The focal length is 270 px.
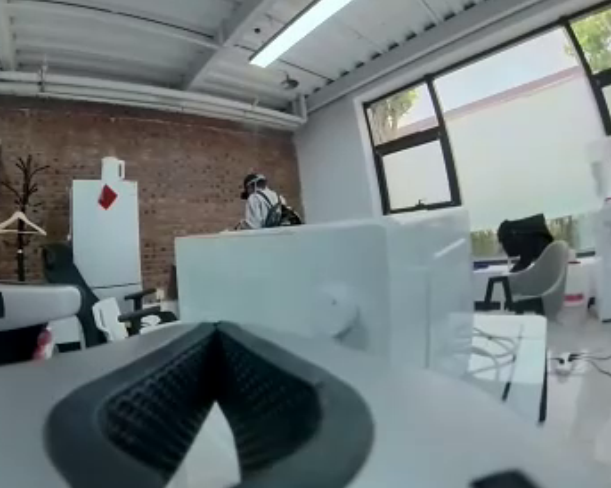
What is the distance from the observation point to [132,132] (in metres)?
2.22

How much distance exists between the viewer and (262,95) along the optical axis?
3.29m

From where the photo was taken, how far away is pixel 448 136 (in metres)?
2.85

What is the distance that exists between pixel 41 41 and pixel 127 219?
1886mm

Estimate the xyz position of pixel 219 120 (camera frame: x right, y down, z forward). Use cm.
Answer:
(-101.4, -155.1, 301.2)

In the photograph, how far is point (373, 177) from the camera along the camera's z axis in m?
3.38

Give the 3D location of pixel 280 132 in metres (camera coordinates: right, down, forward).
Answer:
(-0.309, -1.623, 3.756)

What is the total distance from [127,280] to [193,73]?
85.56 inches

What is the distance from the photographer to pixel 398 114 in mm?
3170

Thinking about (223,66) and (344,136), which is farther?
(344,136)

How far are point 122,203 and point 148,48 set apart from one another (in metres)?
1.57

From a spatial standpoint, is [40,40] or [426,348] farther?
[40,40]

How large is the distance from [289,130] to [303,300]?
4023 millimetres

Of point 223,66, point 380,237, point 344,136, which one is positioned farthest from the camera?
point 344,136

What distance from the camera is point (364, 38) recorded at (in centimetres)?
241.5

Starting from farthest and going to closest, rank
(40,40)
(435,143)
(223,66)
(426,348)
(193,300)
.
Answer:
(435,143) → (223,66) → (40,40) → (193,300) → (426,348)

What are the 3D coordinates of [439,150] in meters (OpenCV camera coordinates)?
(1.547, -0.978, 2.962)

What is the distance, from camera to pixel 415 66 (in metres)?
2.67

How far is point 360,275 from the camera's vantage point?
22.9 centimetres

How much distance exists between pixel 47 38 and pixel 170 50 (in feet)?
3.92

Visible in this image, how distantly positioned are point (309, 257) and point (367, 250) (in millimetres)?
64

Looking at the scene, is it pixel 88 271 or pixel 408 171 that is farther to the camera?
pixel 408 171

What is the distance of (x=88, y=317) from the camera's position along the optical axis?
119.1 cm
